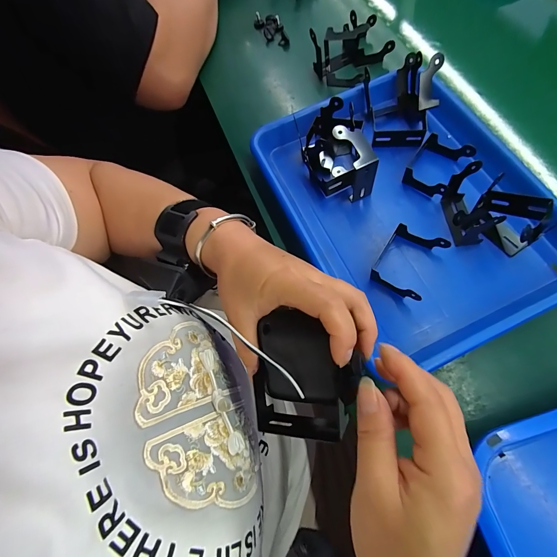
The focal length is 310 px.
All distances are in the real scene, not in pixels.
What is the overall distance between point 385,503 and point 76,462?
15.7 cm

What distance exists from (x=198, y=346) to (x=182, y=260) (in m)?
0.077

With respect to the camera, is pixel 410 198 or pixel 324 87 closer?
pixel 410 198

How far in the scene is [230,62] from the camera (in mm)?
496

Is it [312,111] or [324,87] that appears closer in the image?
[312,111]

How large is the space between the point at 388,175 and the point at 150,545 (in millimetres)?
376

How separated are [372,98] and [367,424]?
38.3 cm

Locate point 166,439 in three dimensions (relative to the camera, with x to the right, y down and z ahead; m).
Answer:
(-0.071, 0.104, 0.207)

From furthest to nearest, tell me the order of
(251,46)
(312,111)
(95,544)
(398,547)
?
(251,46) → (312,111) → (95,544) → (398,547)

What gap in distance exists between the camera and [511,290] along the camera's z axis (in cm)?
28.2

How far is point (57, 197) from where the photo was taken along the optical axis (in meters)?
0.255

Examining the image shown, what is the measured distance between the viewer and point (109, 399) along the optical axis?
194 millimetres

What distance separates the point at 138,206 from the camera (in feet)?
0.961

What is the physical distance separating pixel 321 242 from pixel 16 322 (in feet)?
0.824

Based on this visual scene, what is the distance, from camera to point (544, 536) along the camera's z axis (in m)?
0.218

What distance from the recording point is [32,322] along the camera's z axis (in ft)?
0.582

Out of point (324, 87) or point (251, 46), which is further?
point (251, 46)

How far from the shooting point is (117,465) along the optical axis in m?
0.185

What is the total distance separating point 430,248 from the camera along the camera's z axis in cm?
30.6

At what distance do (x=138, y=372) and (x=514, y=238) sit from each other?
1.176ft

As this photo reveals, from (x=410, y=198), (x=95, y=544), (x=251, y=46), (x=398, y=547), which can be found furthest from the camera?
(x=251, y=46)

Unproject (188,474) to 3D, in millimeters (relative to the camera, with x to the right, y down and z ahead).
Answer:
(-55, 124, 200)

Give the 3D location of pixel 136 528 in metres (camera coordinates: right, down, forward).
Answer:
(-0.076, 0.137, 0.177)
